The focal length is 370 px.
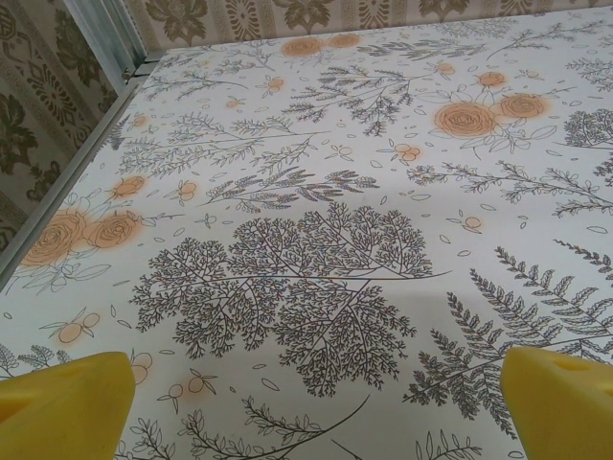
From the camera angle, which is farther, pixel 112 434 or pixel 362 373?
pixel 362 373

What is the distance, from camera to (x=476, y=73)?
11.39 inches

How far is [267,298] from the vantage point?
7.34 inches

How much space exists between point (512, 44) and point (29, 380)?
37.7 centimetres

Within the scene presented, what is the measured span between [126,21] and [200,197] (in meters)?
0.305

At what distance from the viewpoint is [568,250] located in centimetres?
18.1

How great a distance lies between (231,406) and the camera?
0.155 metres

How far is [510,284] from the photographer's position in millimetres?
174

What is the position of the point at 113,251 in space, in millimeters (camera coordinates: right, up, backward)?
(-117, -12, -220)

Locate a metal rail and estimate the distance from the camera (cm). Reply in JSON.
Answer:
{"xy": [106, 43], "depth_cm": 40.8}

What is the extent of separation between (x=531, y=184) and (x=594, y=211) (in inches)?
1.30

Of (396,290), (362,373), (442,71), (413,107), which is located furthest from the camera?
(442,71)

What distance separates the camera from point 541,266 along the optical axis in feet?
0.582

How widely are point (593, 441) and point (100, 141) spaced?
0.340 meters

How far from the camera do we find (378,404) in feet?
0.487

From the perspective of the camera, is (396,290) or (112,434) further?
(396,290)

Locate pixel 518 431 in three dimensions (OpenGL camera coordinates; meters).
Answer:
(0.050, -0.048, -0.088)

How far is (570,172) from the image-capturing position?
213 millimetres
